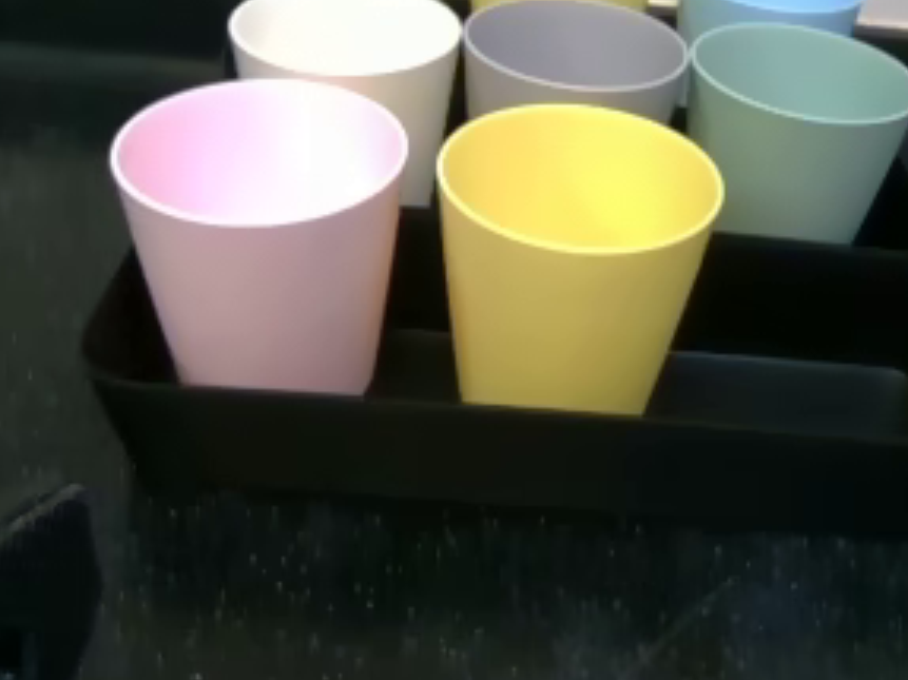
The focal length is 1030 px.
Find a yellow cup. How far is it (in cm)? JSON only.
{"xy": [583, 191], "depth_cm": 30.4}
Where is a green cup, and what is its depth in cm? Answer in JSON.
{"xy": [798, 172], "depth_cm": 31.9}
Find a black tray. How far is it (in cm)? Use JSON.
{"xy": [855, 333], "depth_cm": 33.4}
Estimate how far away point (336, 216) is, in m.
0.244
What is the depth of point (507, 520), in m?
0.284
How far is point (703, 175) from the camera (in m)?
0.275
